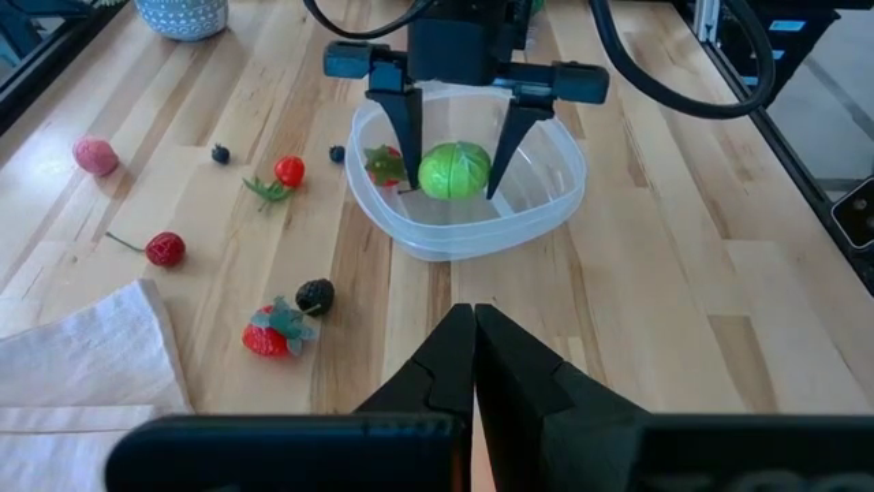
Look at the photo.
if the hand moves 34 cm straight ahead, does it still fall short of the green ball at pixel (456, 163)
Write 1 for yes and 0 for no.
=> 0
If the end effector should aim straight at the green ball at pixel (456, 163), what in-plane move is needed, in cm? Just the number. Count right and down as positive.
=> 0.0, -0.9
